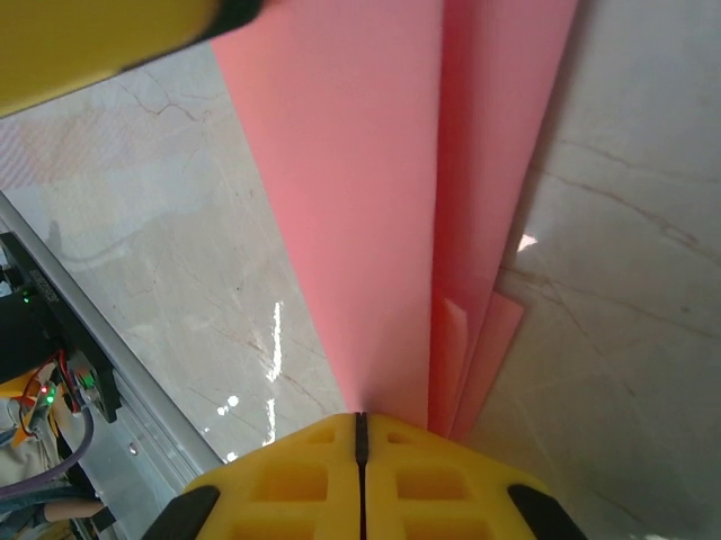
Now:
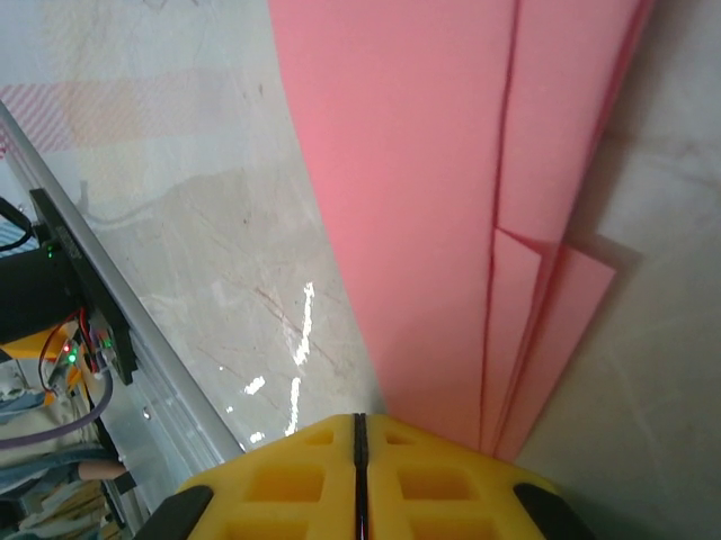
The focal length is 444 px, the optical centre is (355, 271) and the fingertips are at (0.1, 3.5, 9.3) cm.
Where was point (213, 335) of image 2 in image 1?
[190, 363]
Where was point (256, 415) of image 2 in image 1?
[234, 432]
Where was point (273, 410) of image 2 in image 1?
[250, 427]
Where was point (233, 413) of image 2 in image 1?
[211, 432]
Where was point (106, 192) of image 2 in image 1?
[78, 231]
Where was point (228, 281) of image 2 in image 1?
[205, 317]
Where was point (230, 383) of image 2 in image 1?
[208, 404]
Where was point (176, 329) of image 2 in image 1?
[154, 357]
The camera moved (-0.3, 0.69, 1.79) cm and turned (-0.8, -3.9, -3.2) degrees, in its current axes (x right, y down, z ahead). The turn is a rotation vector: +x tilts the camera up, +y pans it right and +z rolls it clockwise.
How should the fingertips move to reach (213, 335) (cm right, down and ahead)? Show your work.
Match in image 1: (190, 363)
Lens distortion: small, but there's too little parallax to triangulate reliably
Estimated depth ≈ 15.7 cm
Right of the camera = (x − centre x) × depth ÷ focal length = (213 − 355) × 15.7 ÷ 444 = -5.0 cm
Down from the camera = (y − centre y) × depth ÷ focal length = (335 − 271) × 15.7 ÷ 444 = 2.3 cm
From the fingertips = (right, down, depth) − fingertips = (-5.0, 2.3, 15.7) − (0.1, 3.5, 9.3) = (-5.1, -1.2, 6.4) cm
Between the fingers? no
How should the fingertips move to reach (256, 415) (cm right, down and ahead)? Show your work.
Match in image 1: (234, 432)
Lens distortion: small
Without the rotation = (234, 432) rotated by (0.8, 3.9, 3.2) degrees = (258, 416)
Disparity in x = 258 − 256 = 2 px, too small to triangulate
Estimated depth ≈ 15.2 cm
Right of the camera = (x − centre x) × depth ÷ focal length = (256 − 355) × 15.2 ÷ 444 = -3.4 cm
Down from the camera = (y − centre y) × depth ÷ focal length = (415 − 271) × 15.2 ÷ 444 = 4.9 cm
From the fingertips = (right, down, depth) − fingertips = (-3.4, 4.9, 15.2) − (0.1, 3.5, 9.3) = (-3.5, 1.4, 5.9) cm
Between the fingers? no
